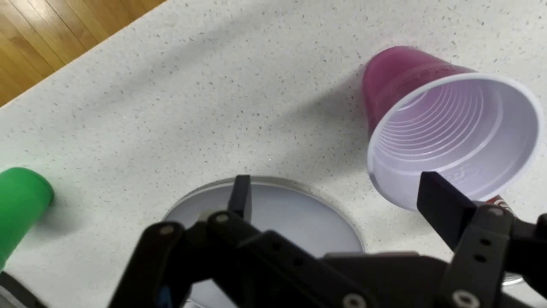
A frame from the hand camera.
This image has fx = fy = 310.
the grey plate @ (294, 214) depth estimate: 0.363 m
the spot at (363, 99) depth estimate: 0.285 m
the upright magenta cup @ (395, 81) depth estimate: 0.191 m
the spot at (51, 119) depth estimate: 0.316 m
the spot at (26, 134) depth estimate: 0.327 m
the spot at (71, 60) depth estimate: 1.185 m
